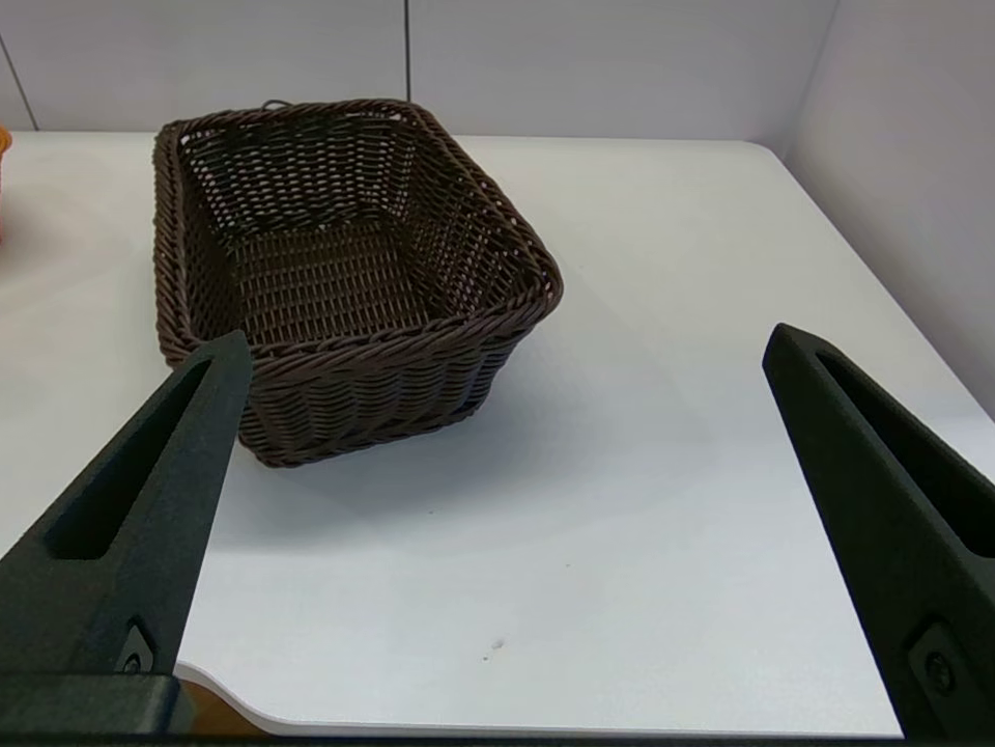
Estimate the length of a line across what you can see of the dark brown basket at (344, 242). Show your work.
True span: about 20.7 cm
Edges: (156, 299), (551, 258)
Apparent span = sqrt((551 - 156)^2 + (299 - 258)^2) = 397 px
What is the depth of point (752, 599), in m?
0.299
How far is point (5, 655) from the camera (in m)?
0.063
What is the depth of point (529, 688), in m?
0.268
